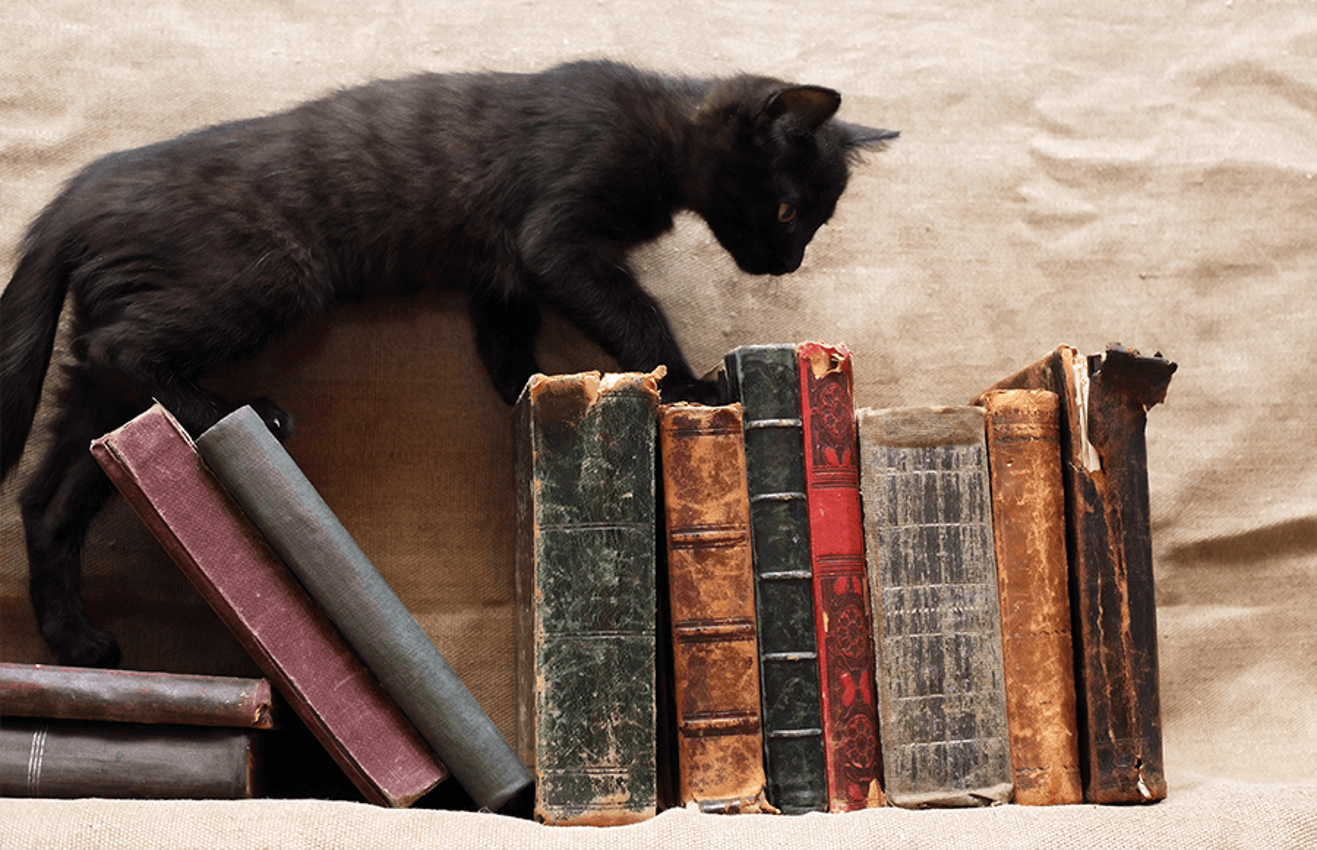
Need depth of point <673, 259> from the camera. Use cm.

75.9 cm

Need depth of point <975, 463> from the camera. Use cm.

58.6 cm

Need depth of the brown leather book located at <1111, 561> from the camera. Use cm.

57.7 cm

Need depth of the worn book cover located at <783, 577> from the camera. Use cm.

57.5 cm

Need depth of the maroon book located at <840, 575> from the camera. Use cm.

57.7 cm

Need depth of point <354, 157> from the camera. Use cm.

66.3 cm

